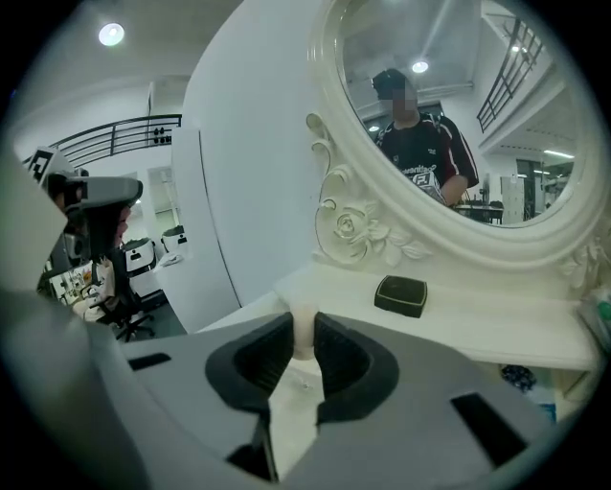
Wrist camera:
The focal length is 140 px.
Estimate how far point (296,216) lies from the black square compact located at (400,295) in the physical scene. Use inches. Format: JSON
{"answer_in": 12.4}
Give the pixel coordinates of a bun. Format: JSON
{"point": null}
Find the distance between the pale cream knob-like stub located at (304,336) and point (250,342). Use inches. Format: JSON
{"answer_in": 1.8}
